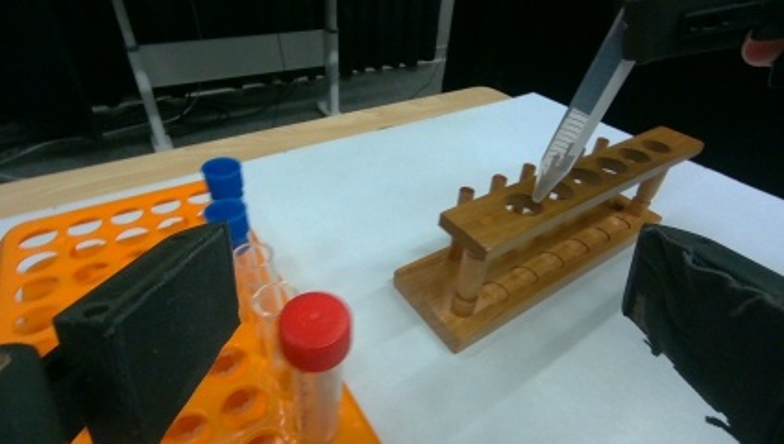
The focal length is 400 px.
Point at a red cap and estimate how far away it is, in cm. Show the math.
Pixel: (315, 320)
Edges: (315, 293), (315, 370)
Span in pixels = 370 − 293 = 77 px
Actual span ≈ 2.1 cm
Depth = focal length × actual span / span in pixels = 400 × 2.1 / 77 = 10.9 cm
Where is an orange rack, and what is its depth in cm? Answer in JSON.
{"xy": [67, 250], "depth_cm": 22.3}
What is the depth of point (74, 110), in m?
1.35
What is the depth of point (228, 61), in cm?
157.5
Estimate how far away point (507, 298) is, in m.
0.26
